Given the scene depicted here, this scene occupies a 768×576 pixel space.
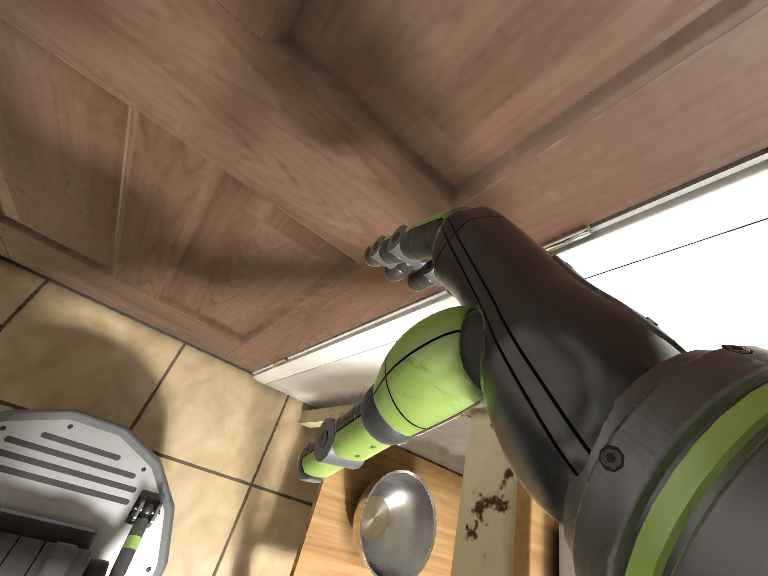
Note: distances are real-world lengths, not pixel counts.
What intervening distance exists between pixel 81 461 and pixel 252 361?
444 mm

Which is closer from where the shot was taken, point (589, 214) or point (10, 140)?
point (589, 214)

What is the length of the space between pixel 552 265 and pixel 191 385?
1192 mm

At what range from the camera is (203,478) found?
1021 millimetres

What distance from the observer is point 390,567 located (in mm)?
972

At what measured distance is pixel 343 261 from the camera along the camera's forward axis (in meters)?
0.566

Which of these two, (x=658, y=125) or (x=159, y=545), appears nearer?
(x=658, y=125)

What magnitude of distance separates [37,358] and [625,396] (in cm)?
123.5

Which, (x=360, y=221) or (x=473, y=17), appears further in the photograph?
(x=360, y=221)

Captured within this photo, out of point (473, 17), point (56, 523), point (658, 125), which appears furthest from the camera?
point (56, 523)

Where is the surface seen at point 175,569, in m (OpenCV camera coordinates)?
(-0.533, 0.720, 0.925)

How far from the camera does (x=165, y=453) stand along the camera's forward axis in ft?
3.238

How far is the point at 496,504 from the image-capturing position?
0.543 metres

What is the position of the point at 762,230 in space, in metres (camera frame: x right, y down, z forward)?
(0.330, -0.050, 0.315)

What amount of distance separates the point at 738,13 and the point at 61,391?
1.301 metres

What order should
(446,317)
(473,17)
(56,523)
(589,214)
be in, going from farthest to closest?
(56,523) → (589,214) → (473,17) → (446,317)

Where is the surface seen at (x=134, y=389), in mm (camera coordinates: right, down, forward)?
(-684, 278, 991)

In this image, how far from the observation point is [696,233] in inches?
13.17

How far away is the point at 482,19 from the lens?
0.262 m

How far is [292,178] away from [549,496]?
0.426m

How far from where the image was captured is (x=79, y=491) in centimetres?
69.0

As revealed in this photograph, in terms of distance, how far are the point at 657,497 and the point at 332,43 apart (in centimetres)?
35.6

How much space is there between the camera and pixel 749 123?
0.878 feet
